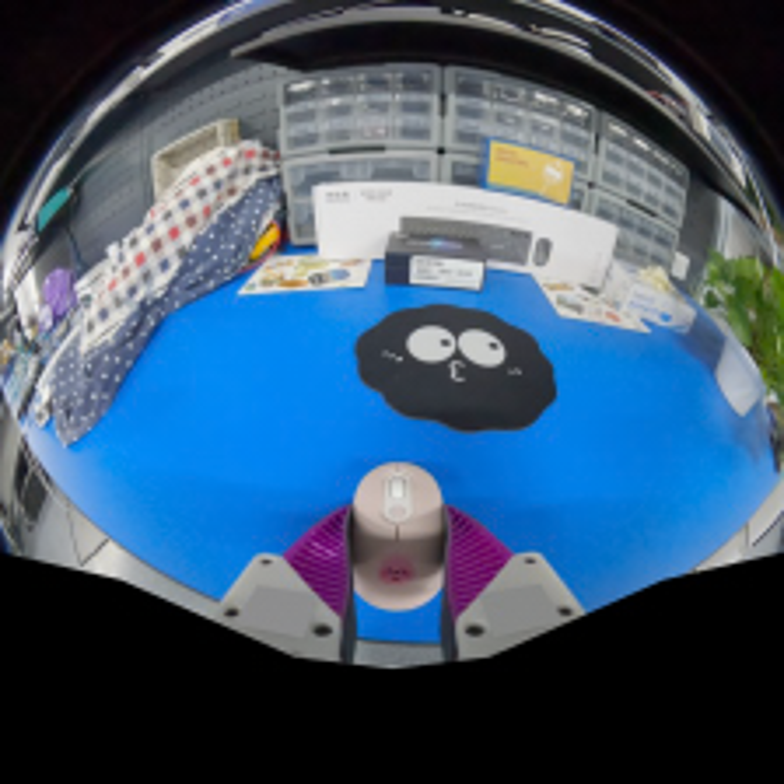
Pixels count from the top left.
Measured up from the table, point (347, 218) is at 8.0 centimeters.
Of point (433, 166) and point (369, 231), point (433, 166) is higher.
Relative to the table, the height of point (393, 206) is 10.2 centimeters.
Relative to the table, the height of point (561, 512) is 0.0 centimeters.
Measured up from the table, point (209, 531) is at 0.0 centimeters.
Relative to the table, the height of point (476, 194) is 13.4 centimeters.
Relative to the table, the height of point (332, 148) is 21.0 centimeters.
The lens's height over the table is 20.9 centimeters.
